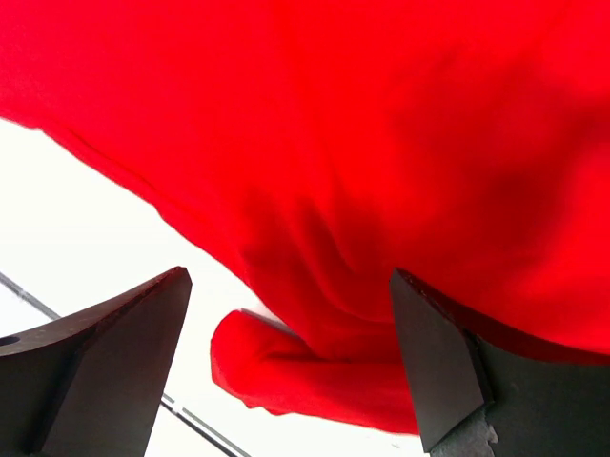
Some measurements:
please estimate depth for the spot at (345, 350)
A rough figure will do. Tell me briefly.
Depth: 19cm.
please estimate depth for the spot at (208, 81)
A rough figure will do. Tell me briefly.
Depth: 16cm.
please estimate depth for the spot at (456, 100)
A rough figure will do. Tell me briefly.
Depth: 13cm.
please estimate depth for the spot at (473, 245)
A rough figure will do. Tell me briefly.
Depth: 15cm.
please estimate depth for the spot at (420, 232)
A rough figure will do. Tell me briefly.
Depth: 15cm.
please estimate depth for the spot at (362, 67)
A rough figure will do. Tell me briefly.
Depth: 13cm.
Say the depth of the spot at (180, 288). A rough figure will do. Answer in a sentence.
It's 14cm away.
